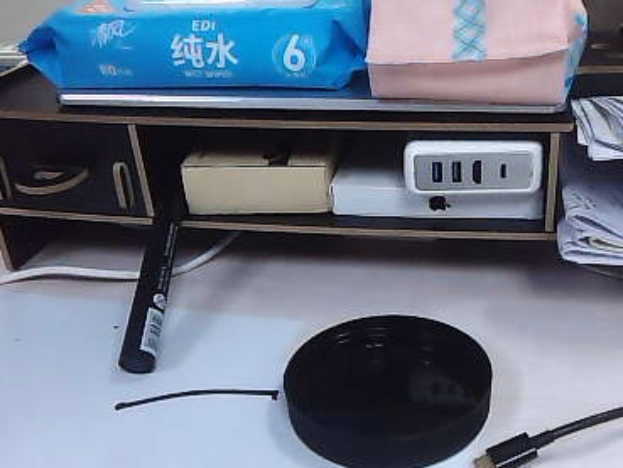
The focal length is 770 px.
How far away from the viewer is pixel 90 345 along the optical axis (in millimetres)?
443

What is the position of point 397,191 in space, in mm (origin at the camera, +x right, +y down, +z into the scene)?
(52, -25, 459)

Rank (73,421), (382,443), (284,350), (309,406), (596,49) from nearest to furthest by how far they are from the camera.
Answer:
(382,443)
(309,406)
(73,421)
(284,350)
(596,49)

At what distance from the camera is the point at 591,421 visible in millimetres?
326

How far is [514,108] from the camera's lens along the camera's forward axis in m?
0.406

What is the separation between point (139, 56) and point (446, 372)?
24.9cm

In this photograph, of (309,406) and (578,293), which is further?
(578,293)

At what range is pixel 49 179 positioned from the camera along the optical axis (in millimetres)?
477

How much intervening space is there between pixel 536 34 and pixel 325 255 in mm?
206

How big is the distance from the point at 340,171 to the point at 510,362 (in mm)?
161

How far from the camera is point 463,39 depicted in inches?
15.54

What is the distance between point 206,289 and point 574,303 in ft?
0.741

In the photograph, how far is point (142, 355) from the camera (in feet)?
1.325

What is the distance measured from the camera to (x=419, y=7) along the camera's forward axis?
0.407 metres

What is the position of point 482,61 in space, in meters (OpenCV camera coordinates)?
(0.087, -0.088, 0.389)

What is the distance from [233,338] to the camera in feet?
1.435

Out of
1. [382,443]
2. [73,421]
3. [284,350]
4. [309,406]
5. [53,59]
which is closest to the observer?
[382,443]

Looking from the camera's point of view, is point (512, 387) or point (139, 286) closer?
point (512, 387)

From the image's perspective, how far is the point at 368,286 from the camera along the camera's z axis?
47.5 centimetres

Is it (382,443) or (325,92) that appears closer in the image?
(382,443)

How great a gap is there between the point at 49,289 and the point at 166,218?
3.80 inches

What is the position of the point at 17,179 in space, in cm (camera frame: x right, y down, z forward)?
(-18.0, -3.3, 49.9)

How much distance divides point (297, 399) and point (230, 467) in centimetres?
4.2
